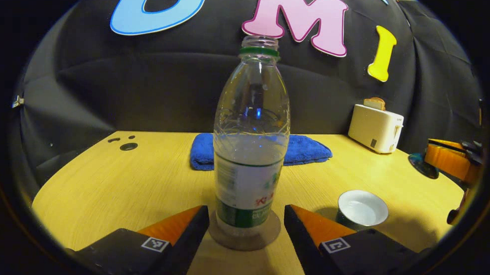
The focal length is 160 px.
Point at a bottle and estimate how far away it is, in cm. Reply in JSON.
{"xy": [251, 134], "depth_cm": 10.2}
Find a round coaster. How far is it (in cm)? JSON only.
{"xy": [255, 242], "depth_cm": 14.5}
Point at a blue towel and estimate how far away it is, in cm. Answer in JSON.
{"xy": [308, 151], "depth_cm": 36.2}
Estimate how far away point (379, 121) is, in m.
0.39
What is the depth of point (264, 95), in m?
0.10
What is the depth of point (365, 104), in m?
0.48
